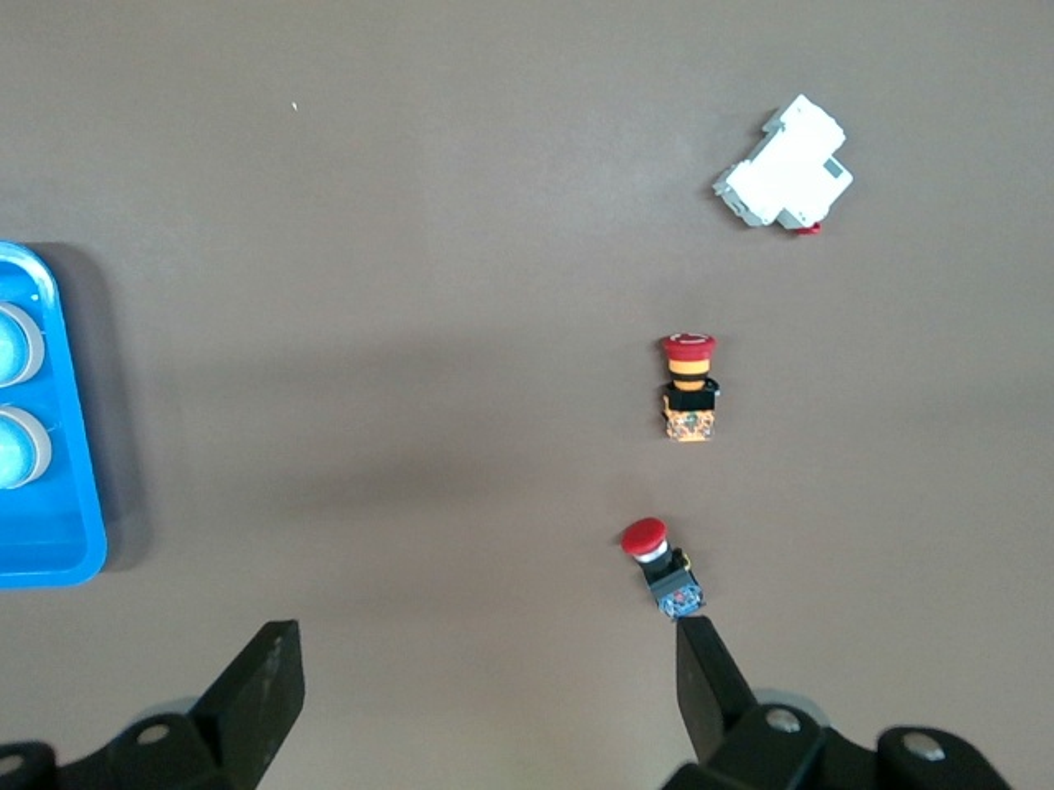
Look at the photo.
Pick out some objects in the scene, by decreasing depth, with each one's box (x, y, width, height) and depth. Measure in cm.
- blue plastic tray: [0, 242, 107, 347]; 51.4 cm
- red emergency stop button: [664, 332, 52, 30]; 46.2 cm
- white circuit breaker: [713, 95, 140, 135]; 43.0 cm

